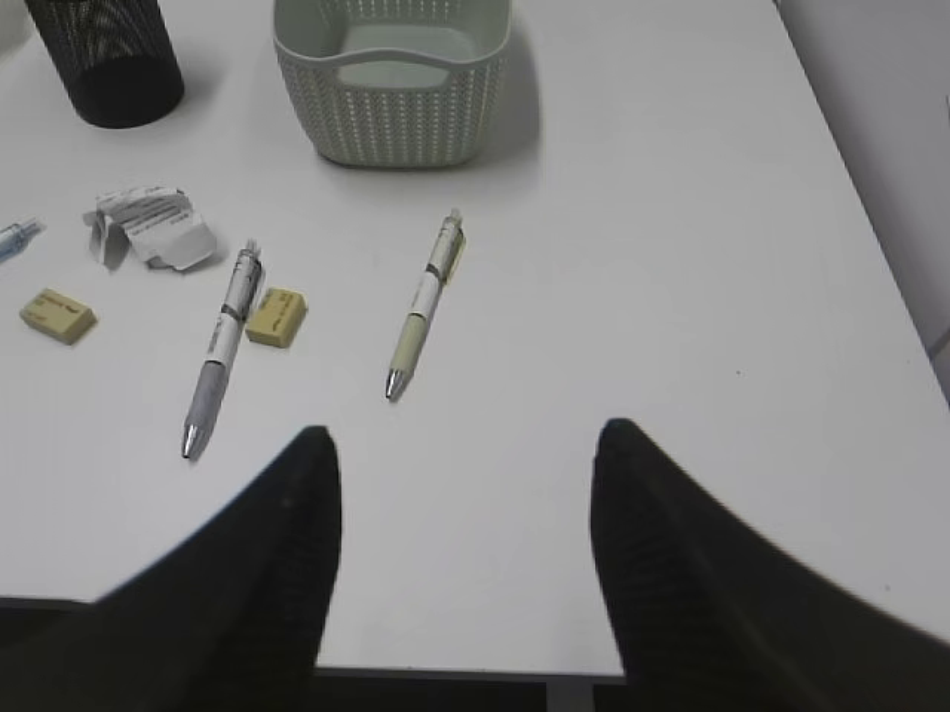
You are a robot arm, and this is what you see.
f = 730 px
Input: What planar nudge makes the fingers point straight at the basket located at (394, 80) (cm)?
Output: 4.1 left / 2.5 up
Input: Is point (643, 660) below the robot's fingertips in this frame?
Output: yes
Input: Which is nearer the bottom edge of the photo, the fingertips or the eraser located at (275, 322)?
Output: the fingertips
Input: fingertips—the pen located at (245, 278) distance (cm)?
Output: 33.4
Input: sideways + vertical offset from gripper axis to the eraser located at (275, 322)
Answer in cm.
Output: 10.3 left / 9.0 down
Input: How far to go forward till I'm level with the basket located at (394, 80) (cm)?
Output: 38.5
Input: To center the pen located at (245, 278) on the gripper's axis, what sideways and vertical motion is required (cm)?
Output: 12.5 left / 7.5 down
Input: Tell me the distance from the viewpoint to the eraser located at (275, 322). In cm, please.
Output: 40.1
